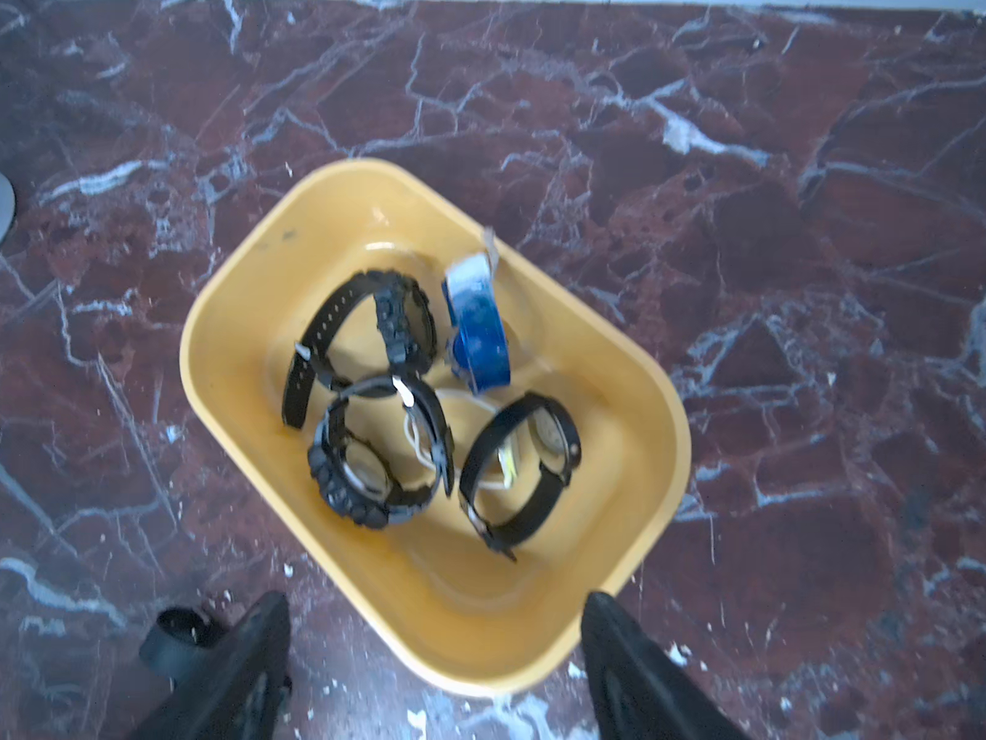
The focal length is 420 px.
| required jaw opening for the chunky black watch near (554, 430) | 5.5 cm |
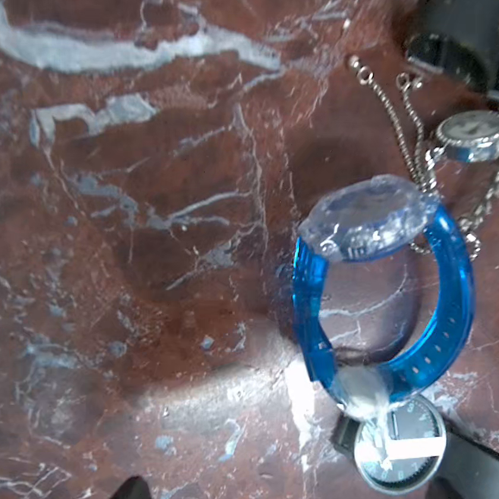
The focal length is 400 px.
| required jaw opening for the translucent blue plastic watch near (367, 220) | 6.5 cm |
